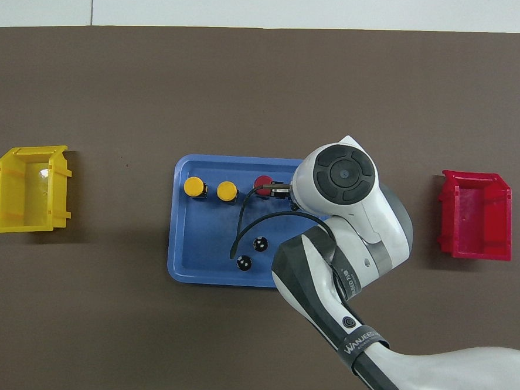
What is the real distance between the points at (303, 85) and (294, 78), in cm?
2.7
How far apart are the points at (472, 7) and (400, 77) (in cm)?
23.9
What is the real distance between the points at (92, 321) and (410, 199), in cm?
70.9
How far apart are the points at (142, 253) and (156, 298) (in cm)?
9.9
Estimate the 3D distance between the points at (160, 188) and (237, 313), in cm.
30.9
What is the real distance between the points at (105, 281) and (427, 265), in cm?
67.4
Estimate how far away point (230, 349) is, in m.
0.818
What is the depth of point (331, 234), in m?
0.478
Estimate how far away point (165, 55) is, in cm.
88.9
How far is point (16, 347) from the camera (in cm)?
81.6
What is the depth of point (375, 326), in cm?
82.8
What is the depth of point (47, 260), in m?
0.841
